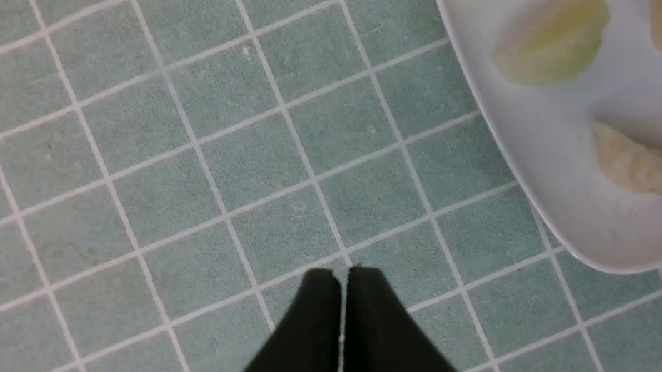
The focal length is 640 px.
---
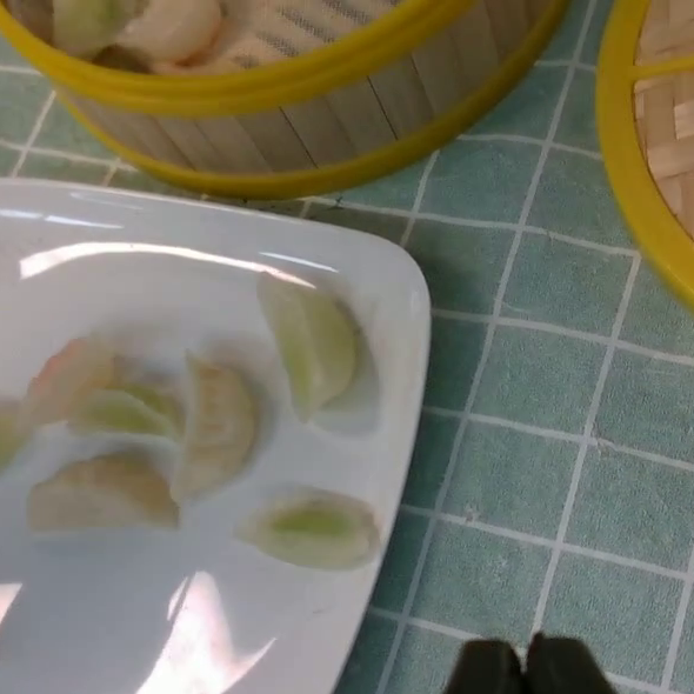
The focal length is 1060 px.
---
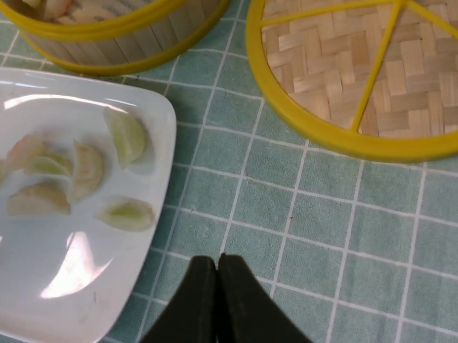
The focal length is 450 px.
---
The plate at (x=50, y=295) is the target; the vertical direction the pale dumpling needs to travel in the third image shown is down.
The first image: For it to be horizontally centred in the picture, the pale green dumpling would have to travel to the left.
